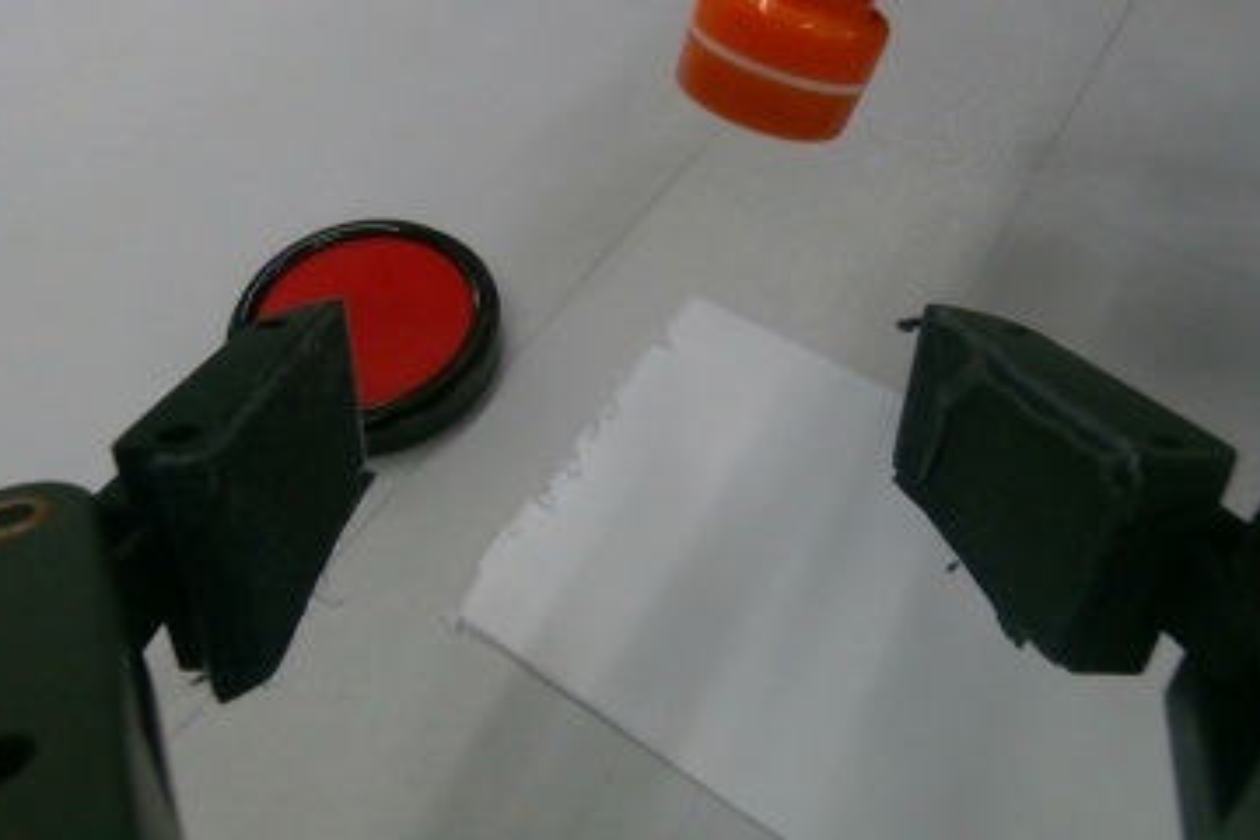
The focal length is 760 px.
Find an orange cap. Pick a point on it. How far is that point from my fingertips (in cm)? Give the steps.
Where the fingertips would meet: at (614, 387), depth ≈ 10.8 cm
Orange cap: at (778, 57), depth ≈ 9.4 cm
Ahead = object depth − fingertip depth = 9.4 − 10.8 = -1.4 cm
Right of the fingertips ≈ 2.0 cm
Down from the fingertips ≈ -4.1 cm
Distance = √(ahead² + right² + down²) = √((-1.4)² + 2.0² + (-4.1)²) = 4.8 cm
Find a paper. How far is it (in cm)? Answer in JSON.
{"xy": [719, 586], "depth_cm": 16.6}
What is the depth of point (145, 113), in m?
0.260
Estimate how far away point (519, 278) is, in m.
0.215
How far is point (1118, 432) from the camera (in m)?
0.061
